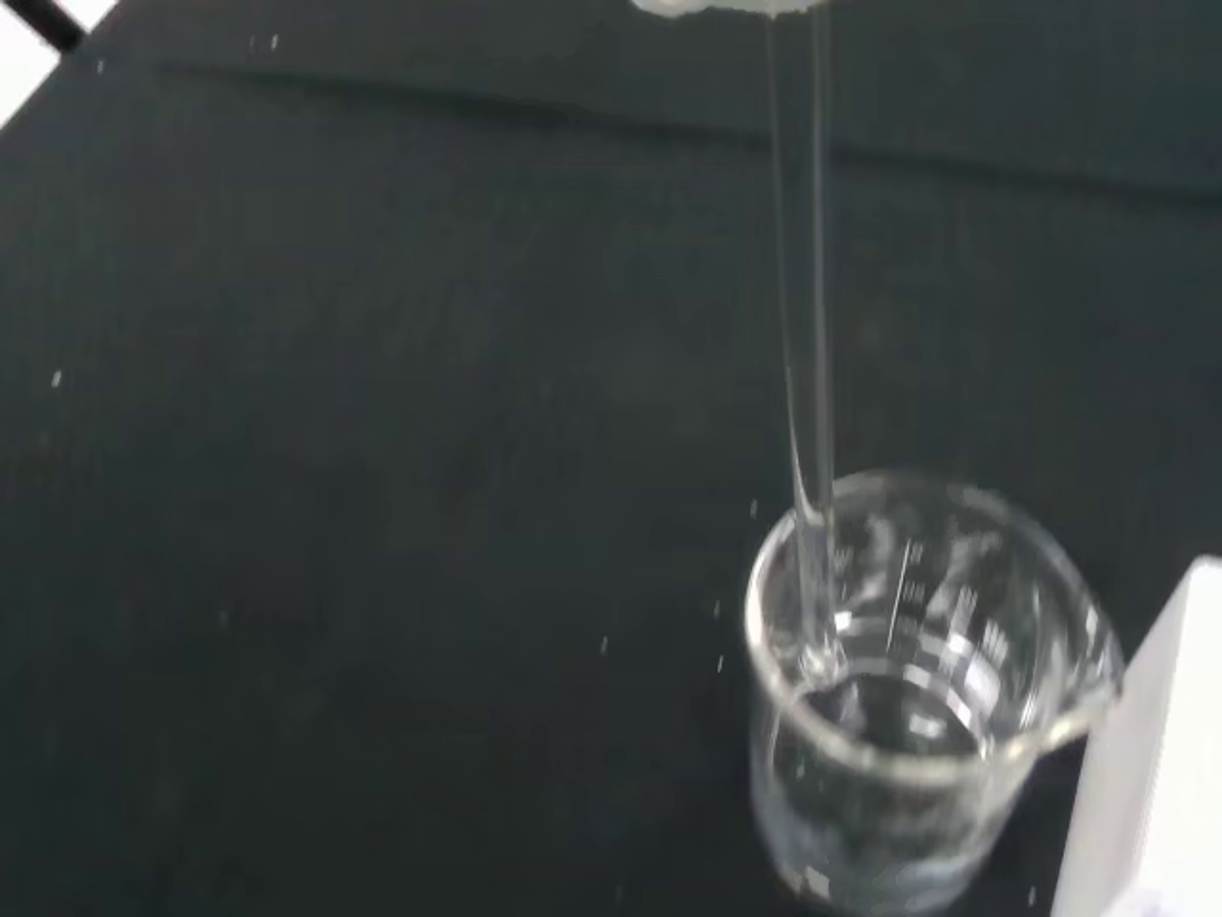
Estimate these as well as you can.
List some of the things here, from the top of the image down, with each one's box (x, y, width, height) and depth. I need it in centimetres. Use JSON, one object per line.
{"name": "clear glass beaker", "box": [745, 472, 378, 443], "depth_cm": 29.1}
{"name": "white box", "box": [1052, 558, 170, 359], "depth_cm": 22.7}

